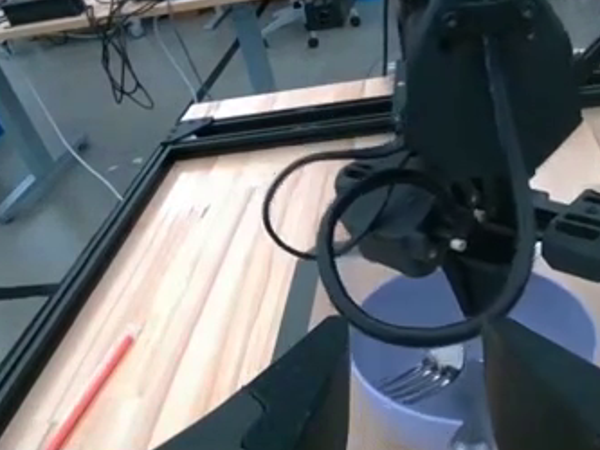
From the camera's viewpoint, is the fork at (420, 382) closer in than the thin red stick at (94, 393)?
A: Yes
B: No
A
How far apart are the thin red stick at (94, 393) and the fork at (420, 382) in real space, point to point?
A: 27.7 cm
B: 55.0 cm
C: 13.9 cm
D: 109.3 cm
A
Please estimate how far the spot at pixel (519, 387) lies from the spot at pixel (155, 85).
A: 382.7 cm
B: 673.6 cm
A
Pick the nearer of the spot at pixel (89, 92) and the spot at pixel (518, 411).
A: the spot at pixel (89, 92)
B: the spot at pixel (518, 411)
B
